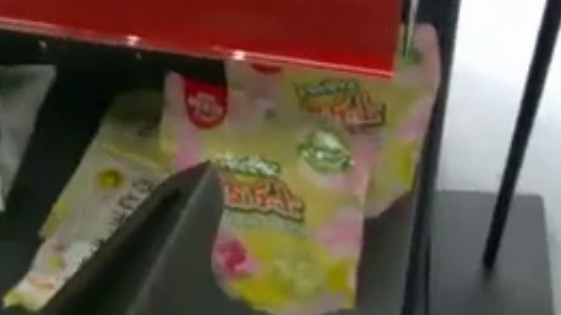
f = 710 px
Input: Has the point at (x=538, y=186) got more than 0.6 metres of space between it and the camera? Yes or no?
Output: yes
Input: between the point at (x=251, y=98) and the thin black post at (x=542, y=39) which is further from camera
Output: the thin black post at (x=542, y=39)
